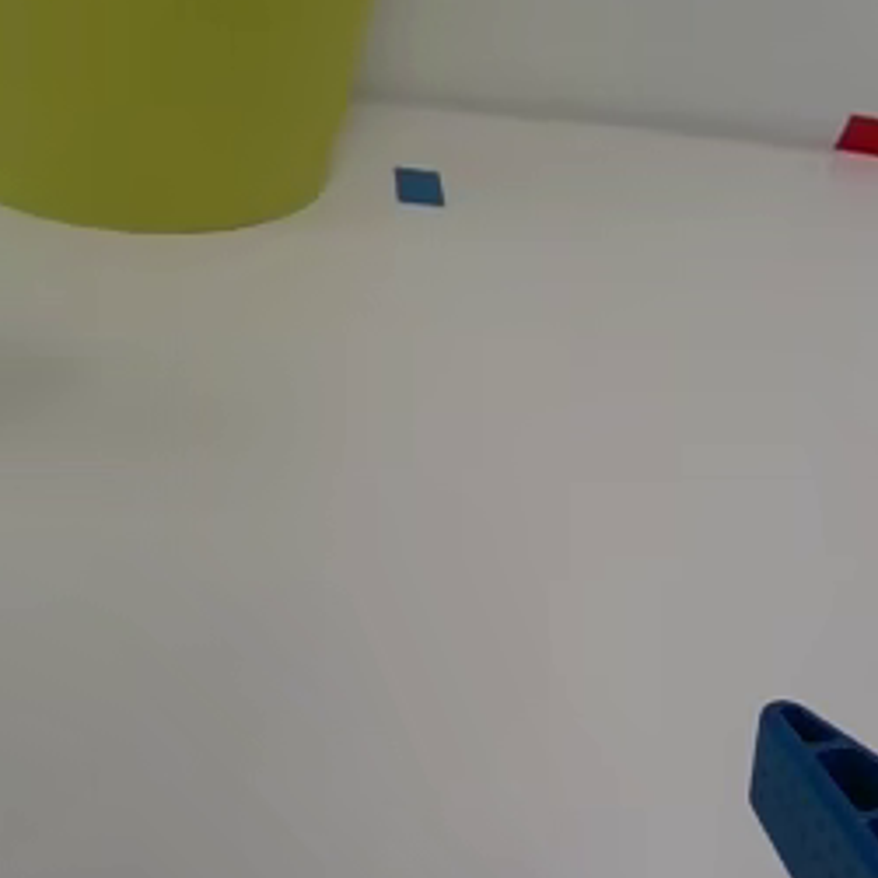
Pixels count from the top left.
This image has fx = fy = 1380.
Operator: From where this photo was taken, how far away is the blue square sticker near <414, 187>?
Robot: 55.6 cm
